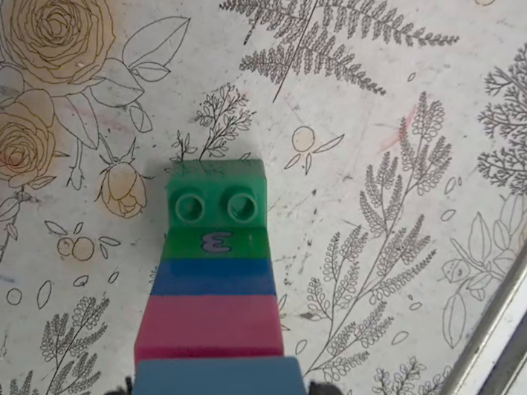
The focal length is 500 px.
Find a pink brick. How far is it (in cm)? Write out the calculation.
Location: (231, 321)
Opposite edges: (139, 329), (279, 323)
Span in pixels = sqrt((279 - 139)**2 + (329 - 323)**2) = 140 px
Real span ~ 3.1 cm
Distance from the camera = focal length * real span / span in pixels = 500 * 3.1 / 140 = 11.1 cm
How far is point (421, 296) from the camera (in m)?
0.185
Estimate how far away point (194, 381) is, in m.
0.091
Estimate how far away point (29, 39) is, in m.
0.169
